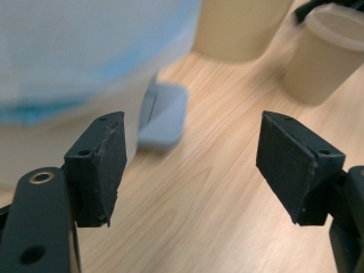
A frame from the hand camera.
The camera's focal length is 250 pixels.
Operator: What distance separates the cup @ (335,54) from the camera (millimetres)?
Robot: 233 mm
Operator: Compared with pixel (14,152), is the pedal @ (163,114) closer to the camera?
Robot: no
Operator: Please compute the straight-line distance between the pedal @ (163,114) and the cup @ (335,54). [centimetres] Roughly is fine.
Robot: 17 cm
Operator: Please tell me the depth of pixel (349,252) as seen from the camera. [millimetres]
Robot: 64 mm
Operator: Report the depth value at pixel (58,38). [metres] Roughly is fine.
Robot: 0.07 m
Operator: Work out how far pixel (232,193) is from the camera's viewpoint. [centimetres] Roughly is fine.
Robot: 20 cm
